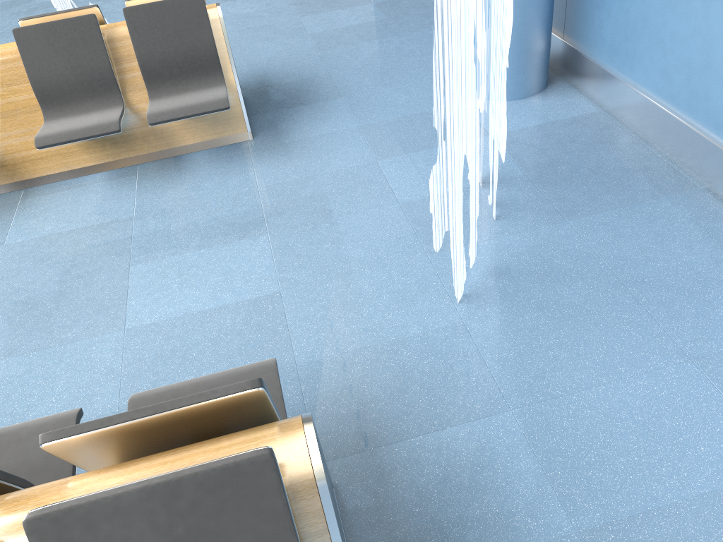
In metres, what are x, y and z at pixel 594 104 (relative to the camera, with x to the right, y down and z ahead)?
(1.51, -1.08, 4.05)

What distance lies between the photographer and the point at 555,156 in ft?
11.9

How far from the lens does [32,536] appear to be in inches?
47.2

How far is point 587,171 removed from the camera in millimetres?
3475

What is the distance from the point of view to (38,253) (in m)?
3.48

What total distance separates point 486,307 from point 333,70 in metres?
2.94

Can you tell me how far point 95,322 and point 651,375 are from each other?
244cm

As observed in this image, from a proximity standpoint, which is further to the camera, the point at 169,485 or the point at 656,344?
the point at 656,344

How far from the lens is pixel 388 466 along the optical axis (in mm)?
2202

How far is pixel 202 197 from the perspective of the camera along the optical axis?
373 centimetres

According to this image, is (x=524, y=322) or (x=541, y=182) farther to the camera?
(x=541, y=182)

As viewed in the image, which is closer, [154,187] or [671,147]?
[671,147]

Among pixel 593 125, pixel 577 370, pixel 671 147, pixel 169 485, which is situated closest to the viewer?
pixel 169 485

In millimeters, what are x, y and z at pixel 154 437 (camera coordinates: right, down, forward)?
(-489, 394, 1476)

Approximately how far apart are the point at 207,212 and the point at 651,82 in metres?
2.62

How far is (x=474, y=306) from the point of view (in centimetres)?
276

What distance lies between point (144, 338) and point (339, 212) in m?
1.23

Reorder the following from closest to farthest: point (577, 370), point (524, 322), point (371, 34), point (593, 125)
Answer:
point (577, 370) < point (524, 322) < point (593, 125) < point (371, 34)

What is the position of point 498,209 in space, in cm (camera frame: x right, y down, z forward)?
(72, -32, 329)

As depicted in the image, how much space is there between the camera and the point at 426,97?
442cm

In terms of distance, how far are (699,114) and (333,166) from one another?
201 centimetres

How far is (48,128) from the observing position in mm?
3782

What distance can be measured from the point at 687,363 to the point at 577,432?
56 cm
